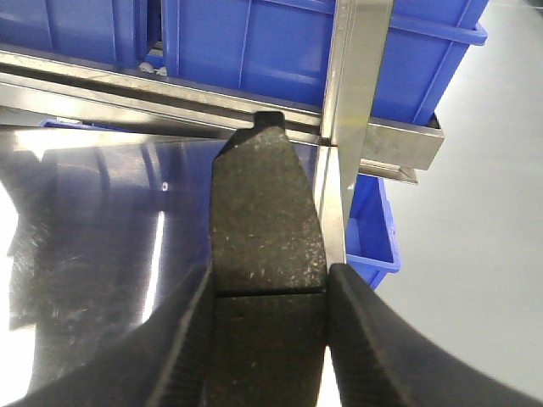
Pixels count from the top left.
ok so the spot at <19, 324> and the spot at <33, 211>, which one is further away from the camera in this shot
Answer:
the spot at <33, 211>
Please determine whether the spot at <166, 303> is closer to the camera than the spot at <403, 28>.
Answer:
yep
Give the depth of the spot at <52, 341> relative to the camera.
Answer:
37.0cm
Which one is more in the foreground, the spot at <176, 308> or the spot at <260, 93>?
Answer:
the spot at <176, 308>
